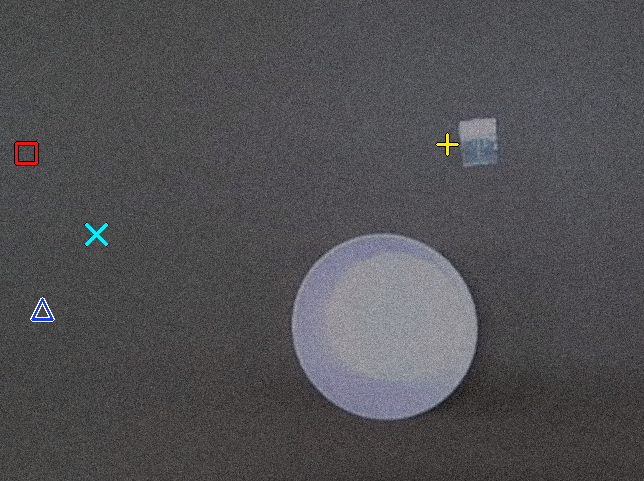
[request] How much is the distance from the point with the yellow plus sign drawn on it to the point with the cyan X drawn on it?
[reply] 254 mm
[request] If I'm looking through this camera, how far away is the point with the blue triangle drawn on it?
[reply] 617 mm
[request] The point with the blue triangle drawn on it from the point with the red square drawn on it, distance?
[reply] 110 mm
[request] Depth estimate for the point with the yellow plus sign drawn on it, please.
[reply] 542 mm
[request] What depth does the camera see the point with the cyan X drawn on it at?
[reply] 605 mm
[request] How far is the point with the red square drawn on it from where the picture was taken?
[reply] 615 mm
